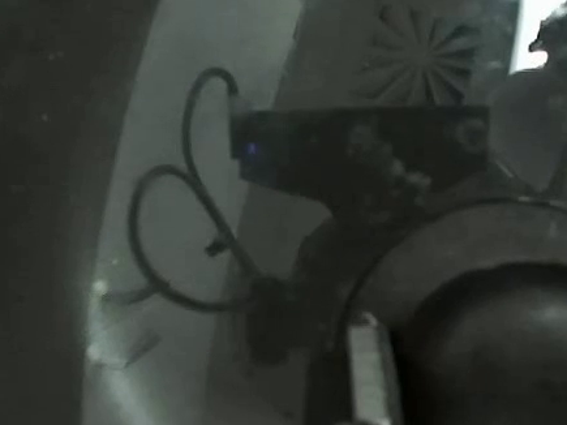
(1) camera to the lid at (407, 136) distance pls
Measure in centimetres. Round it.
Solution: 20
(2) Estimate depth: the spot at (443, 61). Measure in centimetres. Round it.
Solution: 20
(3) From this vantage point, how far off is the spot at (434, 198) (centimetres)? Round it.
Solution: 20
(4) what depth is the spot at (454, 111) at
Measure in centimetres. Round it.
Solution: 20
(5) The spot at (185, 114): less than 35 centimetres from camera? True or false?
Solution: True.
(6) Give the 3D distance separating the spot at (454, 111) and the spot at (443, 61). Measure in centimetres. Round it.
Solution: 1
